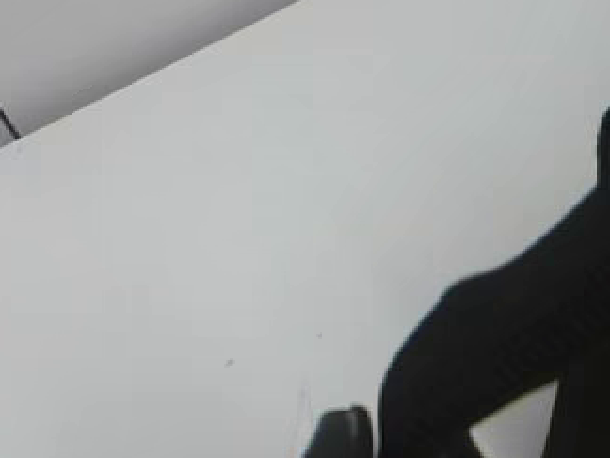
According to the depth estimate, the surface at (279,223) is 38 centimeters from the camera.
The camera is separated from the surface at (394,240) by 35 centimeters.
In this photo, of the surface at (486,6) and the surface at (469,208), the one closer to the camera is the surface at (469,208).
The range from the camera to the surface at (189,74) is 46 centimeters.
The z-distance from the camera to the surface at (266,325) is 34 centimeters.
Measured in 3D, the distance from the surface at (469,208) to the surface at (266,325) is 9 centimeters.
